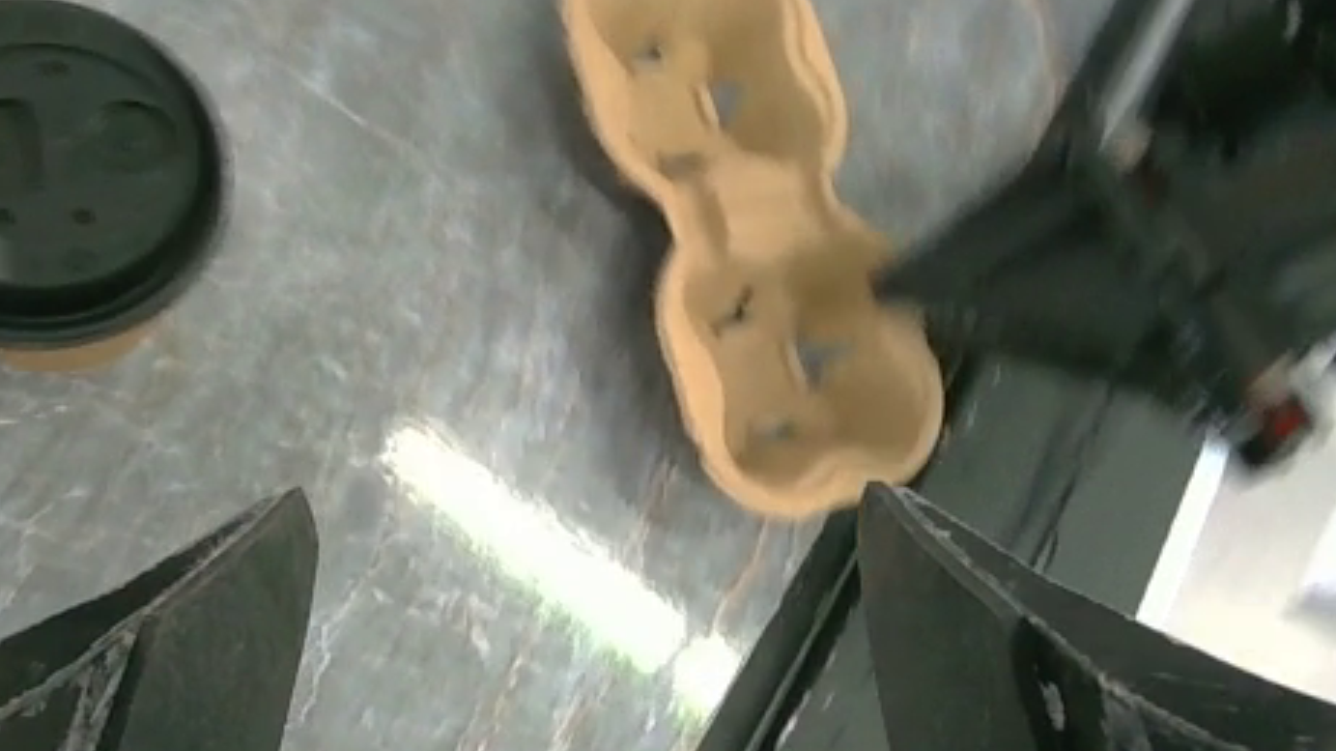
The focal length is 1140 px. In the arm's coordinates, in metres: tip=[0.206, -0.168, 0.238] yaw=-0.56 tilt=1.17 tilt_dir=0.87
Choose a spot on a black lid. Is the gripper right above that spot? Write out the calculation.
Black lid: pixel (21, 152)
Spot straight below the gripper: (363, 620)
Error right in the picture ≈ -0.097 m
Error up in the picture ≈ 0.098 m
Picture right, in the arm's axes = (cos(yaw), sin(yaw)) = (cos(-0.56), sin(-0.56)) = (0.847, -0.531)
Picture up, in the arm's axes = (-sin(yaw), cos(yaw)) = (0.531, 0.847)
Move = error right * picture right + error up * picture up = -0.097 * (0.847, -0.531) + 0.098 * (0.531, 0.847) = (-0.030, 0.135) m
Target = tip + move = (0.206, -0.168) + (-0.030, 0.135) = (0.176, -0.033) m
Distance to move = sqrt((-0.030)^2 + 0.135^2) = 0.138 m
Lined up (within 0.02 m)? 0.138 >= 0.02, so no
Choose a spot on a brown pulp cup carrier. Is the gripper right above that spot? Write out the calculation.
Brown pulp cup carrier: pixel (807, 384)
Spot straight below the gripper: (363, 620)
Error right in the picture ≈ 0.164 m
Error up in the picture ≈ 0.091 m
Picture right, in the arm's axes = (cos(yaw), sin(yaw)) = (cos(-0.56), sin(-0.56)) = (0.847, -0.531)
Picture up, in the arm's axes = (-sin(yaw), cos(yaw)) = (0.531, 0.847)
Move = error right * picture right + error up * picture up = 0.164 * (0.847, -0.531) + 0.091 * (0.531, 0.847) = (0.187, -0.010) m
Target = tip + move = (0.206, -0.168) + (0.187, -0.010) = (0.393, -0.178) m
Distance to move = sqrt(0.187^2 + (-0.010)^2) = 0.187 m
Lined up (within 0.02 m)? 0.187 >= 0.02, so no
